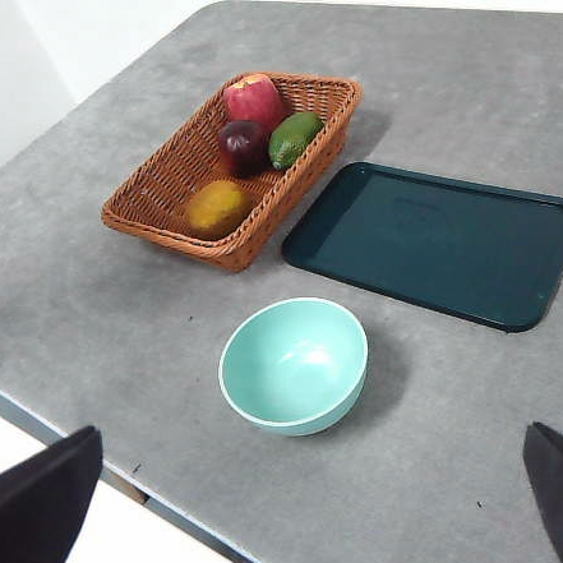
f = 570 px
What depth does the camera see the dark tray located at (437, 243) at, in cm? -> 56.4 centimeters
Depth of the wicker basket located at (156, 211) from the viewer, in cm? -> 67.2 centimeters
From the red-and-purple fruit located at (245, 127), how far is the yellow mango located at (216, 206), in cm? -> 11.5 centimeters
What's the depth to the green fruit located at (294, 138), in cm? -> 64.0 centimeters
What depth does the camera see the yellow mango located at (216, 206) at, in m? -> 0.601 meters
